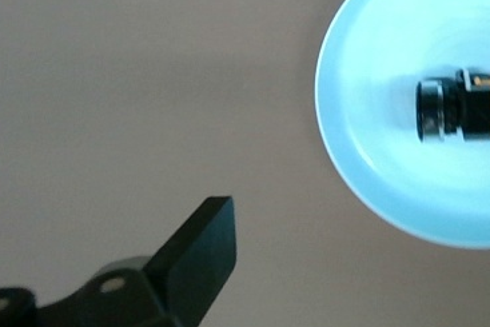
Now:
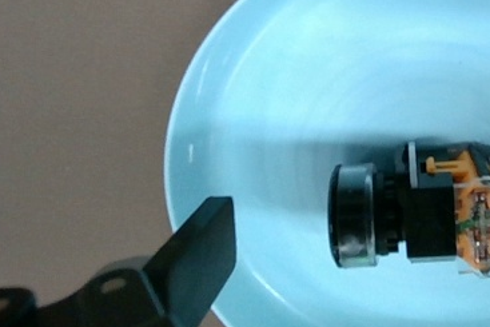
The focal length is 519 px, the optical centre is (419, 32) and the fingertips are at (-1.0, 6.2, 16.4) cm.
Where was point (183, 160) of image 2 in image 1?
[325, 81]
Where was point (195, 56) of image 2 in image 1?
[337, 15]
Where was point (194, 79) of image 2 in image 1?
[335, 30]
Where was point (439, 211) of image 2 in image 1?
[483, 105]
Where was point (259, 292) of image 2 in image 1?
[368, 171]
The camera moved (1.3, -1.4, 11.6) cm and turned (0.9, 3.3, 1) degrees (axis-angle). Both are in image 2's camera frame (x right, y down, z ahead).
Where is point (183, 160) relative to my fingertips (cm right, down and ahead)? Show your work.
In image 1: (325, 81)
Lens distortion: small
With the camera's turn undone = (325, 81) rotated by (-0.9, -3.3, -1) degrees = (295, 92)
Shift in x = 295 − 183 = 112 px
Pixels from centre = 295 − 419 = -124 px
Depth = (focal length × move right − pixels from centre × move ahead) ÷ shift = (519 × 1.3 − (-124) × 11.6) ÷ 112 = (674.7 − (-1438.4)) ÷ 112 = 2113.1 ÷ 112 = 18.9 cm
Right of the camera = (x − centre x) × depth ÷ focal length = (183 − 419) × 18.9 ÷ 519 = -8.6 cm
Down from the camera = (y − centre y) × depth ÷ focal length = (160 − 32) × 18.9 ÷ 519 = 4.7 cm
Offset = (right, down, depth) − fingertips = (-8.6, 4.7, 18.9) − (-1.0, 6.2, 16.4) = (-7.6, -1.5, 2.5) cm
If I closed now, would that point be between the fingertips? no
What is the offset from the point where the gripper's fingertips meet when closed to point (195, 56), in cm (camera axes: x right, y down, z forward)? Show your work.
In image 1: (337, 15)
Lens distortion: small
With the camera's turn undone = (337, 15) rotated by (-0.9, -3.3, -1) degrees = (306, 25)
Shift in x = 306 − 195 = 111 px
Pixels from centre = 306 − 419 = -113 px
Depth = (focal length × move right − pixels from centre × move ahead) ÷ shift = (519 × 1.3 − (-113) × 11.6) ÷ 111 = (674.7 − (-1310.8)) ÷ 111 = 1985.5 ÷ 111 = 17.9 cm
Right of the camera = (x − centre x) × depth ÷ focal length = (195 − 419) × 17.9 ÷ 519 = -7.7 cm
Down from the camera = (y − centre y) × depth ÷ focal length = (56 − 32) × 17.9 ÷ 519 = 0.8 cm
Offset = (right, down, depth) − fingertips = (-7.7, 0.8, 17.9) − (-1.0, 6.2, 16.4) = (-6.7, -5.4, 1.5) cm
If I closed now, would that point be between the fingertips? no
